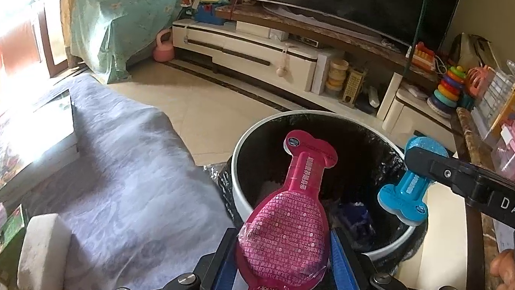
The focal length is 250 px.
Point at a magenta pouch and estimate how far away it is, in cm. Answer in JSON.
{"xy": [284, 240], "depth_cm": 10.7}
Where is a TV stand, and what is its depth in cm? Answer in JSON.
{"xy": [248, 13], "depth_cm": 105.3}
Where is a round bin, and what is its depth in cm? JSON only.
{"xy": [369, 163], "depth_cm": 29.2}
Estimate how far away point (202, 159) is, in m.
1.00
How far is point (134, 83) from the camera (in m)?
1.32
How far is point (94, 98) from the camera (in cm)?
29.0
